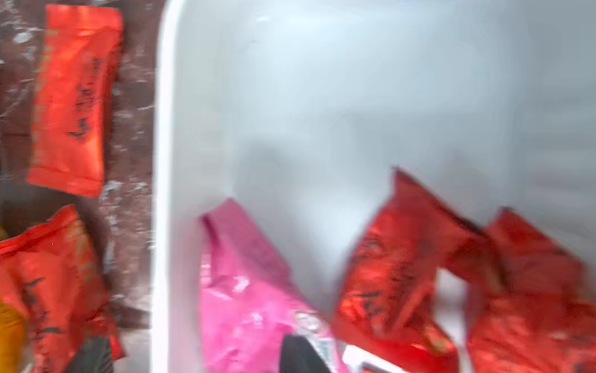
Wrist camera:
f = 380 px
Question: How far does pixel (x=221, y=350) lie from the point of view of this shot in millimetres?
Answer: around 178 mm

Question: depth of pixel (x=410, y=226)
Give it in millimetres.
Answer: around 177 mm

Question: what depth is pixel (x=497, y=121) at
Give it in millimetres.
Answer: around 200 mm

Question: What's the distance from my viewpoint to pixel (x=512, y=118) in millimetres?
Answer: around 200 mm

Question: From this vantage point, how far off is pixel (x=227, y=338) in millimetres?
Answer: around 175 mm

